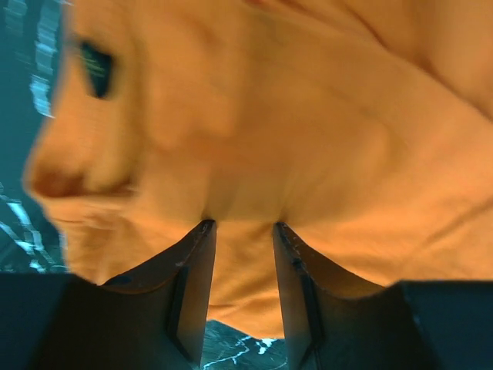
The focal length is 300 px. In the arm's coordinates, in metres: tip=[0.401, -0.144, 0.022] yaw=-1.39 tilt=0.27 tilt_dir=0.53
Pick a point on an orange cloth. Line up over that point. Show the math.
Orange cloth: at (333, 119)
Spot straight below the gripper: (244, 223)
Error right in the image: about 0.036 m
Error up in the image: about 0.056 m
Image right, in the arm's axes = (cos(yaw), sin(yaw)) = (cos(-1.39), sin(-1.39)) = (0.180, -0.984)
Image up, in the arm's axes = (-sin(yaw), cos(yaw)) = (0.984, 0.180)
Move = error right * image right + error up * image up = 0.036 * (0.180, -0.984) + 0.056 * (0.984, 0.180) = (0.062, -0.025) m
Goal = tip + move = (0.401, -0.144) + (0.062, -0.025) = (0.463, -0.169) m
Distance to move = sqrt(0.062^2 + (-0.025)^2) = 0.067 m
Lined up already (within 0.02 m)? 0.067 >= 0.02, so no
